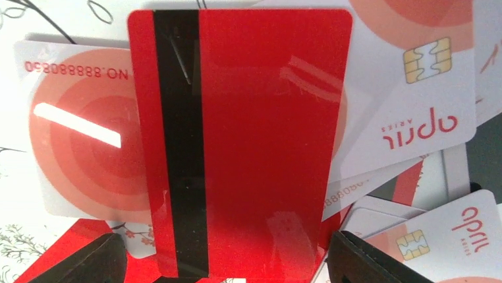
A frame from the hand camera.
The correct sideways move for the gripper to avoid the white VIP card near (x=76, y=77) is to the right.
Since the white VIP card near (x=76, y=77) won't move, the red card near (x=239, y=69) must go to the left in the image to meet it.
